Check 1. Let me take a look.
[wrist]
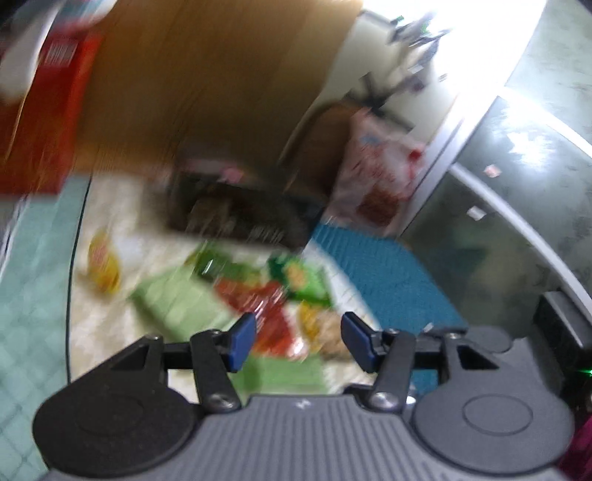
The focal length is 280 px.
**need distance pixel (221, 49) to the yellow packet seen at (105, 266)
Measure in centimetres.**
31.6 cm.

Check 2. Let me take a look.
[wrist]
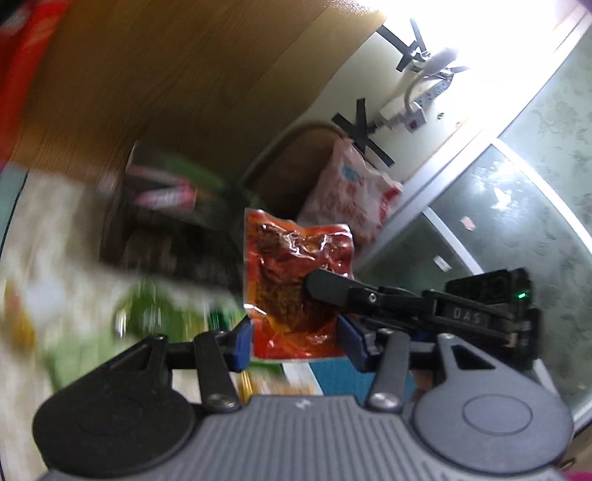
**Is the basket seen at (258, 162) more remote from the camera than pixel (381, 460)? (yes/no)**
Yes.

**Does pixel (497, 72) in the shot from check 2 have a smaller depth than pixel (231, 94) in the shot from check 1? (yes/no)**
No.

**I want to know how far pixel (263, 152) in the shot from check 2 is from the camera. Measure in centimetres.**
40.1 cm.

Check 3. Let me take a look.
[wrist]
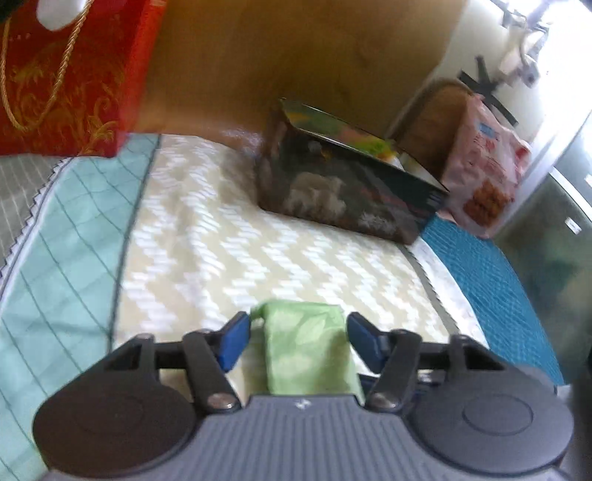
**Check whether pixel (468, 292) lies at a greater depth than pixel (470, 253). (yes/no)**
No.

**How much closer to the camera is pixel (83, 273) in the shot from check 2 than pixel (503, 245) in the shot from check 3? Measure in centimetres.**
37.6 cm.

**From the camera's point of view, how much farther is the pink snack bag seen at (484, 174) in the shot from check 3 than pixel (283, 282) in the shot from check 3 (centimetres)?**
18.0 cm.

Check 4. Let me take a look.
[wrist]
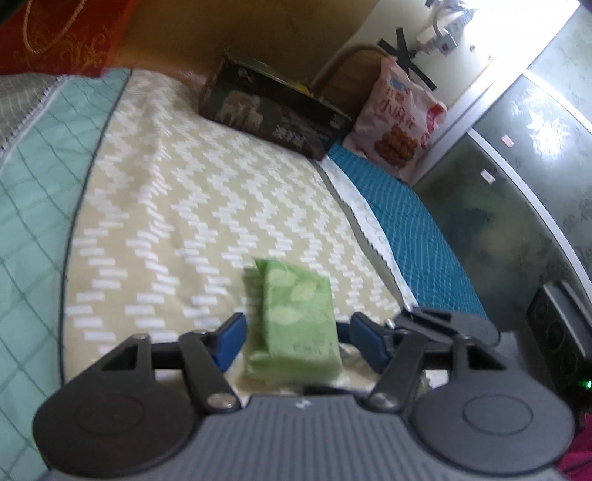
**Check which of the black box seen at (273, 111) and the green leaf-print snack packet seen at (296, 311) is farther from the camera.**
The black box.

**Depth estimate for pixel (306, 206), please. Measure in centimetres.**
28.0 cm.

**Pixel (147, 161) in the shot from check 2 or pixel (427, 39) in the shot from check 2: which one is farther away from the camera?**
Pixel (427, 39) in the shot from check 2.

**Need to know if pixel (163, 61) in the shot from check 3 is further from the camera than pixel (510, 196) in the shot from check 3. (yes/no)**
No.

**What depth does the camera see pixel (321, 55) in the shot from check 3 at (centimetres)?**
27.3 cm.

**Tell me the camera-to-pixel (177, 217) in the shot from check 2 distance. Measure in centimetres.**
21.6 cm.

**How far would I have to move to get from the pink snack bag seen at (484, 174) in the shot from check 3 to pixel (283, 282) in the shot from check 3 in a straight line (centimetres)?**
39.2 cm.

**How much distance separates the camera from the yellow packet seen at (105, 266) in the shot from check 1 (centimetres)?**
17.9 cm.

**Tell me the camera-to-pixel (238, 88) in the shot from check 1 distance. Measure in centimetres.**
34.8 cm.

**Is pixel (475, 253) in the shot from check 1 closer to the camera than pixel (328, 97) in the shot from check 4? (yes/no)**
No.

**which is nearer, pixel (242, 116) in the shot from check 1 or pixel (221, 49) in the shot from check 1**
Pixel (221, 49) in the shot from check 1.

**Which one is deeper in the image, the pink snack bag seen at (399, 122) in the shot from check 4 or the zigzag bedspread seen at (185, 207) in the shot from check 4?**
The pink snack bag.

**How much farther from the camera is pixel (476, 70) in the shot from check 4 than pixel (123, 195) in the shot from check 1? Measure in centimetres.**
23.0 cm.

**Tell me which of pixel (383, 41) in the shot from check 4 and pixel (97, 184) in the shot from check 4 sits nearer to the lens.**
Pixel (97, 184) in the shot from check 4.

